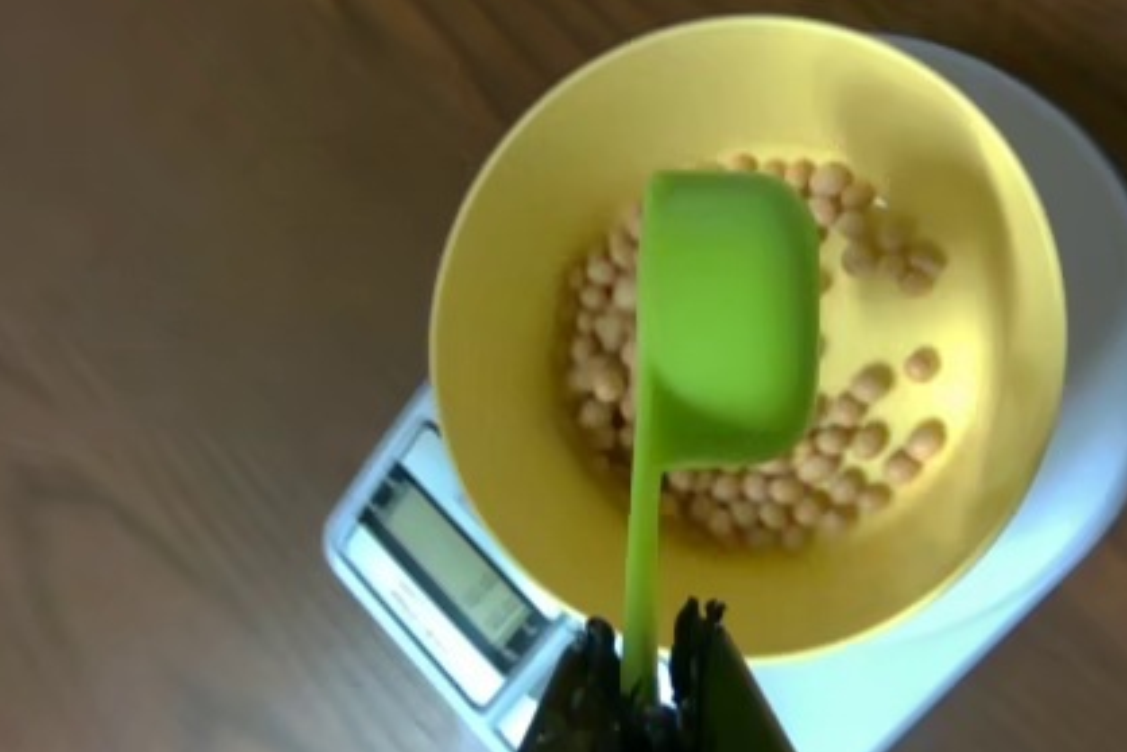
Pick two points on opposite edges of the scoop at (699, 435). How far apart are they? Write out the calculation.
Actual span: about 2.1 cm
Endpoints: (636, 433), (797, 439)
Apparent span = sqrt((797 - 636)^2 + (439 - 433)^2) = 161 px
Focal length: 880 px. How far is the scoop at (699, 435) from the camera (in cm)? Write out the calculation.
Distance from the camera = focal length * actual span / apparent span = 880 * 2.1 / 161 = 11.5 cm
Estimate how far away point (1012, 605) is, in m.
0.20
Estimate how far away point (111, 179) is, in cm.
31.9
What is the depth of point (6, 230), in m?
0.34
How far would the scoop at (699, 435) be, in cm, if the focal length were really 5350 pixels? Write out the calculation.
Distance from the camera = focal length * actual span / apparent span = 5350 * 2.1 / 161 = 69.8 cm
